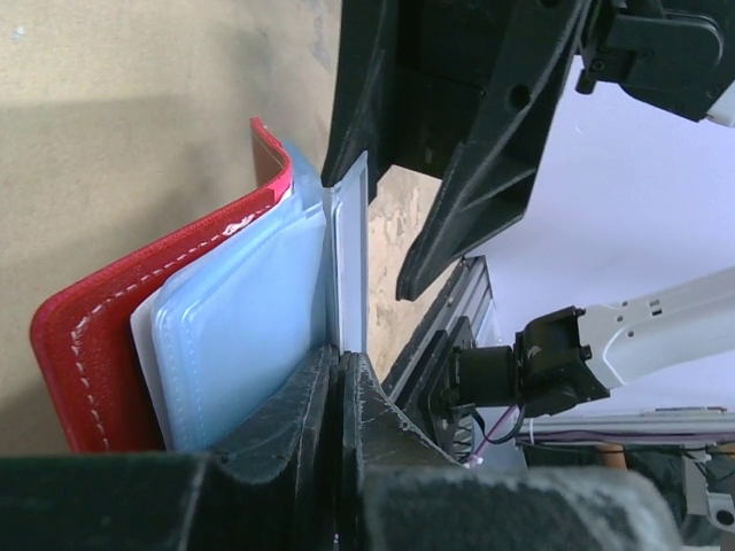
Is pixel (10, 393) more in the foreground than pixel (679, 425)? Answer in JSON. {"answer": true}
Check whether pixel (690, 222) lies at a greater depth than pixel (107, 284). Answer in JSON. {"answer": true}
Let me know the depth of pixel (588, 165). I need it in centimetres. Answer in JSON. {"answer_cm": 68.0}
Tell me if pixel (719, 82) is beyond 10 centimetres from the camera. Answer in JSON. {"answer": true}
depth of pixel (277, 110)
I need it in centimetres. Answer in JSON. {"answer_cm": 29.7}
